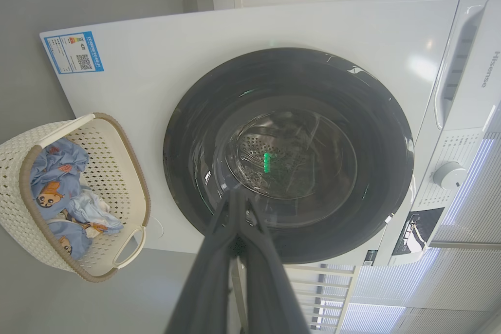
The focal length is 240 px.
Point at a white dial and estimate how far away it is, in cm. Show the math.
Location: (449, 174)
Endpoints: (440, 187), (459, 164)
Apparent size = √((459 − 440)² + (187 − 164)²) = 30 px
True size ≈ 5.2 cm
Depth = focal length × true size / apparent size = 240 × 5.2 / 30 = 41.6 cm
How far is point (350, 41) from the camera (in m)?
0.35
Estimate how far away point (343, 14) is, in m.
0.34
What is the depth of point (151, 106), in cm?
46.1
